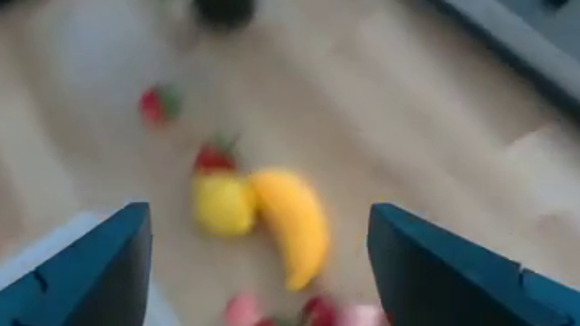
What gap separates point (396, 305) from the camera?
9.9cm

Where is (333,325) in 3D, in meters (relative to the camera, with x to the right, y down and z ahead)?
(0.028, 0.108, 0.360)

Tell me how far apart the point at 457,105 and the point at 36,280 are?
0.421 metres

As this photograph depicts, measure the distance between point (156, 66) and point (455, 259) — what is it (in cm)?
45.1

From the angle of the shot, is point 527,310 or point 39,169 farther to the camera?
point 39,169

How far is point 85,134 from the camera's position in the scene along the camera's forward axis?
0.465 m

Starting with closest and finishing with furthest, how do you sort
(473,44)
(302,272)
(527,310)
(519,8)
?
(527,310) < (302,272) < (473,44) < (519,8)

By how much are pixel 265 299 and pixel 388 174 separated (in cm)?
13.6

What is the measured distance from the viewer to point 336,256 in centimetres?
39.7

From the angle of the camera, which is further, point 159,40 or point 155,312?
point 159,40

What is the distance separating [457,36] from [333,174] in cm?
17.4

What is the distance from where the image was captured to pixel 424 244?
89mm

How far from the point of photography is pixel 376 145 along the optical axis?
437 millimetres

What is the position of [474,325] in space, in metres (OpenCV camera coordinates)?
(0.025, 0.022, 0.077)

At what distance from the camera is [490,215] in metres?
0.404

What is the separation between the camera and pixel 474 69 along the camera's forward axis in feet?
1.517

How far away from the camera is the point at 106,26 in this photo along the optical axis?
1.719ft

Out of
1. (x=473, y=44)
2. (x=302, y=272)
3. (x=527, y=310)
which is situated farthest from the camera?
(x=473, y=44)

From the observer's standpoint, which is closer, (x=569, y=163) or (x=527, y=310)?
(x=527, y=310)

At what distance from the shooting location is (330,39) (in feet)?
1.608

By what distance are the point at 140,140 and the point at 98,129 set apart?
4.5cm

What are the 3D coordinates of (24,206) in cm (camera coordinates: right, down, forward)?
(-23.2, 3.8, 43.5)

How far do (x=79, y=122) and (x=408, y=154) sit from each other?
29.5 cm
